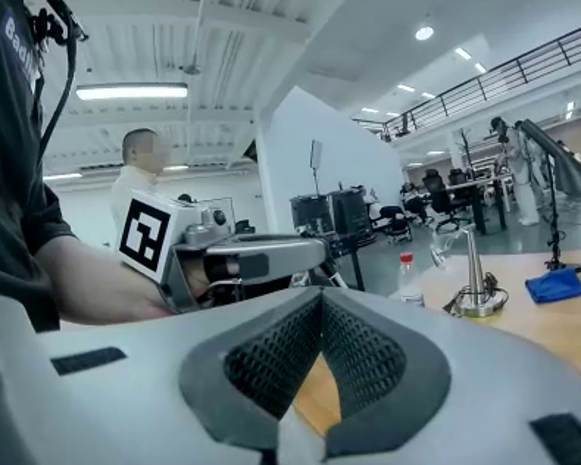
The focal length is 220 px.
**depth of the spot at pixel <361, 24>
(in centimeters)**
Around 240.3 cm.

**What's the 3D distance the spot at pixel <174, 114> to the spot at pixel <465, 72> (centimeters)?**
Around 648.6 cm.

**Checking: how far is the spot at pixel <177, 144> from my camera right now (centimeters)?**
Around 397.6 cm.

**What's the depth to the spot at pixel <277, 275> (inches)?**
Around 8.0 in.

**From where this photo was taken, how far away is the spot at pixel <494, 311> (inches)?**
Around 18.1 in.

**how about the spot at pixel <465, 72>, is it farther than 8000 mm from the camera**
Nope.

